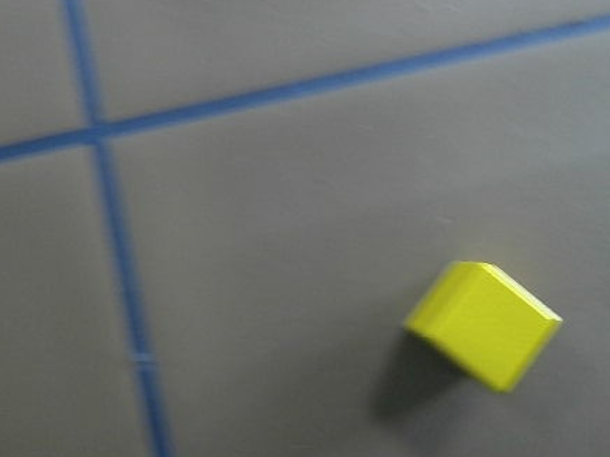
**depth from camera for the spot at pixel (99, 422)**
About 0.364 metres.

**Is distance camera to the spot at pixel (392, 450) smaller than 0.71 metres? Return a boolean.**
True

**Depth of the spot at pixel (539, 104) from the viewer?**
About 0.405 metres.

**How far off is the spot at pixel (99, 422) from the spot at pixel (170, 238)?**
About 0.111 metres.

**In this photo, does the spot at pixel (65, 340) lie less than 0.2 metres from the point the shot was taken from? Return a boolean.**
False

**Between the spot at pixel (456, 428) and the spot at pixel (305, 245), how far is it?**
About 0.138 metres.

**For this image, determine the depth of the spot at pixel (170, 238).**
About 0.376 metres.

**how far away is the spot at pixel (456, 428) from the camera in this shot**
About 0.385 metres.

